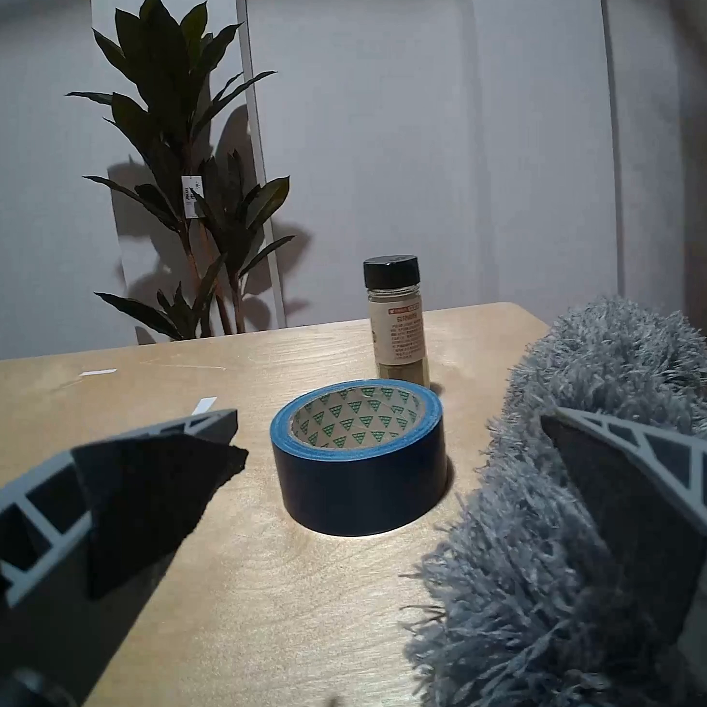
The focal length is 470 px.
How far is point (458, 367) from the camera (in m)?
0.44
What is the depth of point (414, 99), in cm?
176.3
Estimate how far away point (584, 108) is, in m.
1.67
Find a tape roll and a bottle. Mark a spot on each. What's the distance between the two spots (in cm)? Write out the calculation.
Tape roll: pixel (359, 454), depth ≈ 23.1 cm
Bottle: pixel (394, 292), depth ≈ 35.0 cm
Difference in the image plane ≈ 8.1 cm
Depth difference = 35.0 − 23.1 = 11.9 cm
Total distance = √(difference in the image plane² + depth difference²) = √(8.1² + 11.9²) = 14.4 cm
